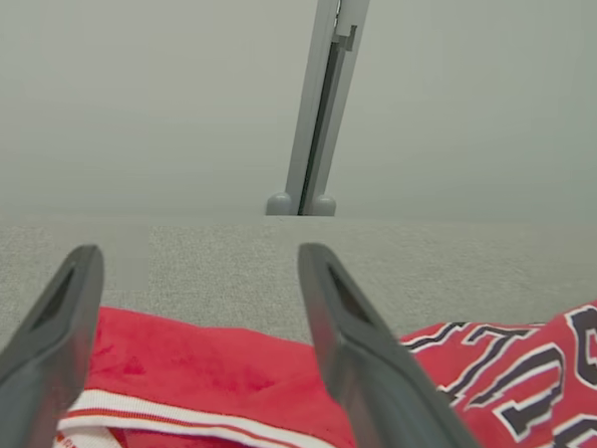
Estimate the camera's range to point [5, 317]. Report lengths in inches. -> ~10.9 inches
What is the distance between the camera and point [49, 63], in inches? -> ~24.7 inches
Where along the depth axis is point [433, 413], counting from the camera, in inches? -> ~2.8 inches
